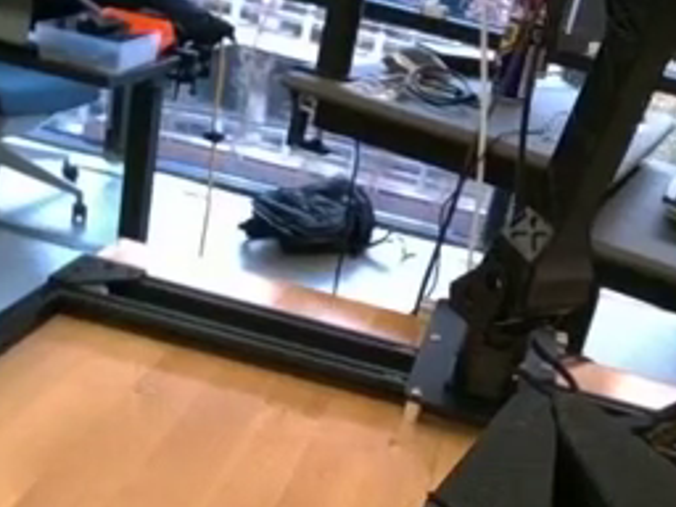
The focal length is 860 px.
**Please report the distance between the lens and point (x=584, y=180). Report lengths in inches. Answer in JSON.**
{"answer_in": 23.9}

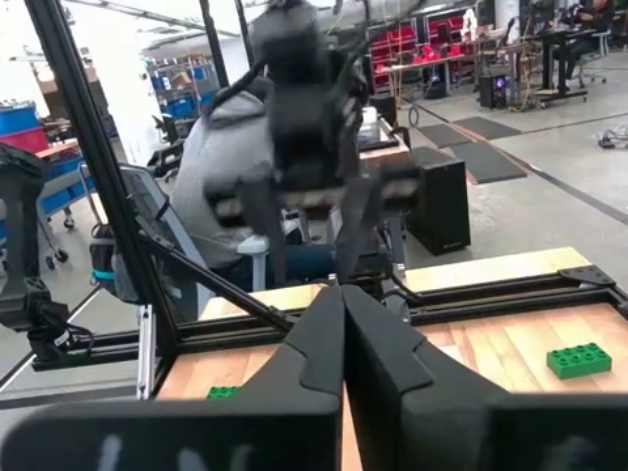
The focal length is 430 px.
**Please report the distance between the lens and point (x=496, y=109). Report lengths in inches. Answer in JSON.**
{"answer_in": 234.4}

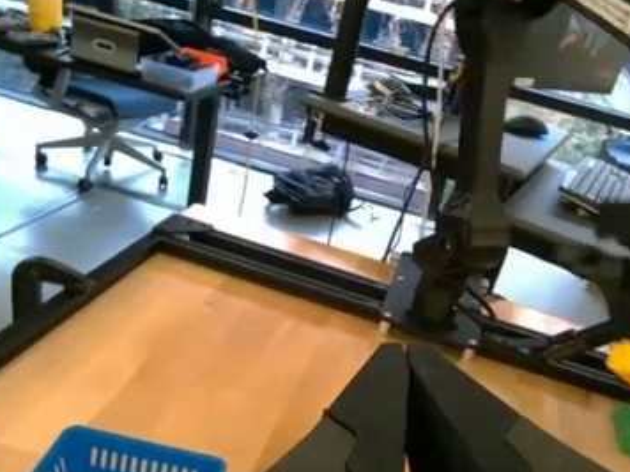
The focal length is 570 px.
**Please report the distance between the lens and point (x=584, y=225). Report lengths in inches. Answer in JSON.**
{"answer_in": 40.6}

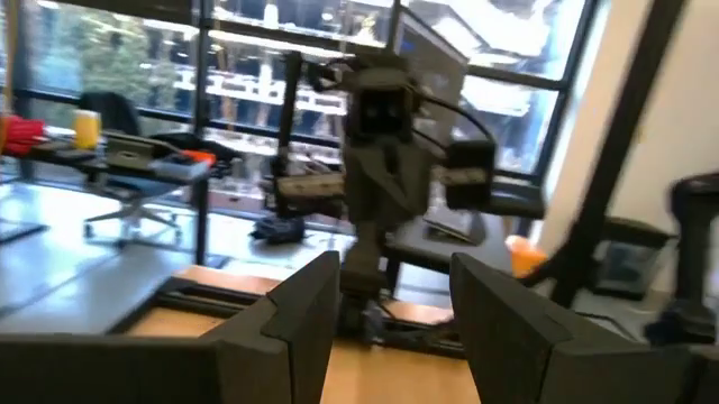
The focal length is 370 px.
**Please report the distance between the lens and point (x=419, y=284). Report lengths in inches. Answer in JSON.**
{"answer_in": 103.0}

